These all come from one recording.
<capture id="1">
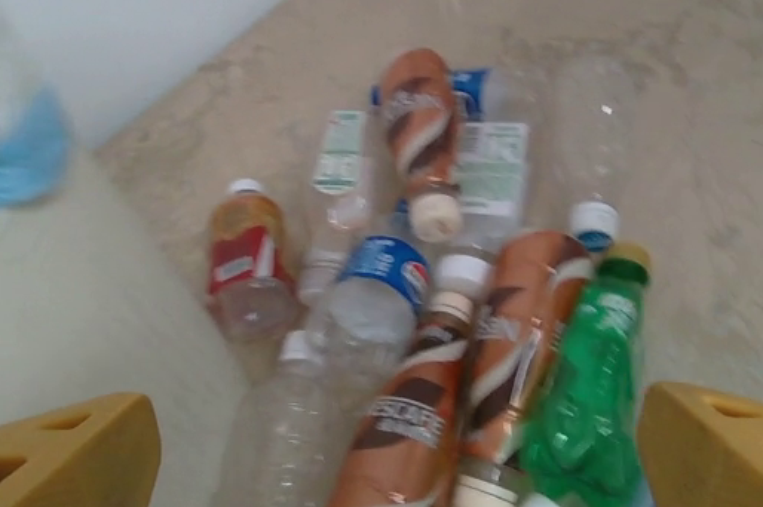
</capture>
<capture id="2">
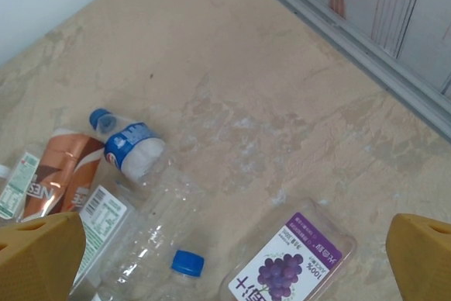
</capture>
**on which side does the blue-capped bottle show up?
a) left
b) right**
a

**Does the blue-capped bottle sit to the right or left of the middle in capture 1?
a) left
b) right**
b

